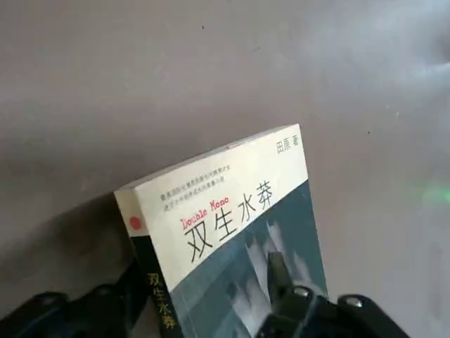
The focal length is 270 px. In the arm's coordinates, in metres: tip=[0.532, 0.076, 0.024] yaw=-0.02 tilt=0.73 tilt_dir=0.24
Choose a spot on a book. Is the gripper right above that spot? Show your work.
Book: at (205, 218)
Spot straight below the gripper: (211, 261)
Gap right in the image ≈ -0.010 m
Gap up in the image ≈ 0.026 m
Image right, in the arm's axes = (cos(yaw), sin(yaw)) = (cos(-0.02), sin(-0.02)) = (1.000, -0.020)
Image up, in the arm's axes = (-sin(yaw), cos(yaw)) = (0.020, 1.000)
Move = gap right × image right + gap up × image up = -0.010 × (1.000, -0.020) + 0.026 × (0.020, 1.000) = (-0.009, 0.026) m
New position = tip + move = (0.532, 0.076) + (-0.009, 0.026) = (0.523, 0.102) m
Length of the move = √((-0.009)² + 0.026²) = 0.028 m
Lined up (within 0.02 m)? 0.028 ≥ 0.02, so no
